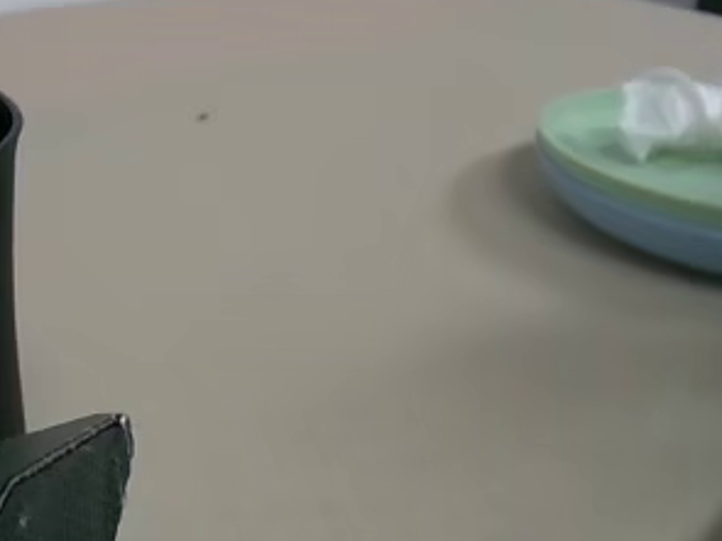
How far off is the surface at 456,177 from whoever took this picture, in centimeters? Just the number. 44
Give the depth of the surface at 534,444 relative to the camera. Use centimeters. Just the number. 27
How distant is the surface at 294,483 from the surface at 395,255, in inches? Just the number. 6
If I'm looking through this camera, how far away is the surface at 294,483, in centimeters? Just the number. 25
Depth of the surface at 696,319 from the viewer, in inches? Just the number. 14
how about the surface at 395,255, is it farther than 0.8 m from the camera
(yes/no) no
